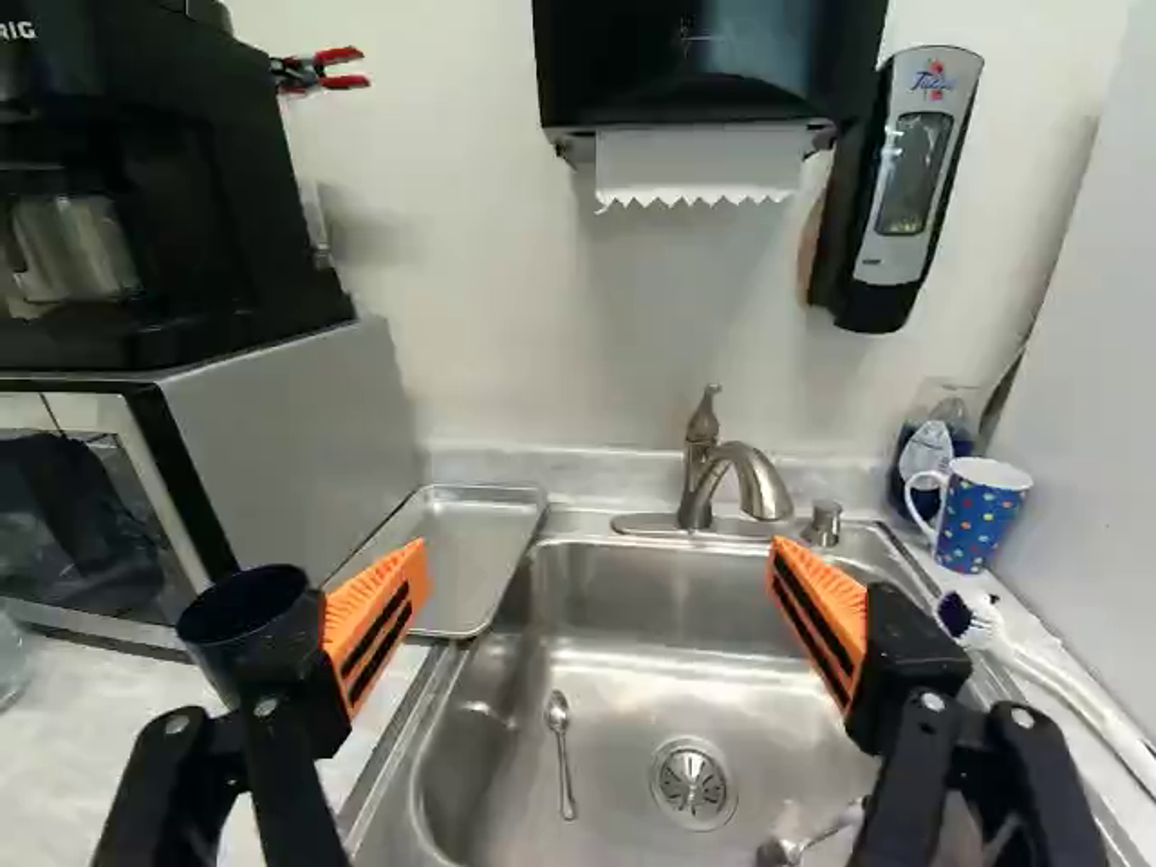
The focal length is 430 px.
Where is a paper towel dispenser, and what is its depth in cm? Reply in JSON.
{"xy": [620, 62], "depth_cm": 36.8}
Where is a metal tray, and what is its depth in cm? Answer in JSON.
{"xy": [475, 528], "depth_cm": 70.6}
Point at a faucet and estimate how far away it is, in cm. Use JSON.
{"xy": [764, 497], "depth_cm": 43.6}
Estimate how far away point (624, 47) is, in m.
0.364
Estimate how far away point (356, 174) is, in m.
0.626
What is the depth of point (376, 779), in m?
0.371
